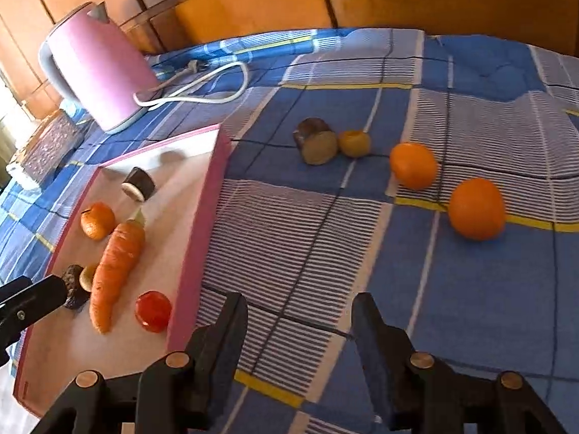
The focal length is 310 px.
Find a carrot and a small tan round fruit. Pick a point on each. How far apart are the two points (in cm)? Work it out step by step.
Carrot: pixel (126, 244), depth: about 23.6 cm
Small tan round fruit: pixel (355, 143), depth: about 25.1 cm
Difference across the image: about 21.0 cm
Depth difference = 25.1 - 23.6 = 1.5 cm
Straight-line distance = sqrt(difference across the image^2 + depth difference^2) = sqrt(21.0^2 + 1.5^2) = 21.1 cm
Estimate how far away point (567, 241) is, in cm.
15.8
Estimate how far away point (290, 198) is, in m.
0.254
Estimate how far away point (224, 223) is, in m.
0.254
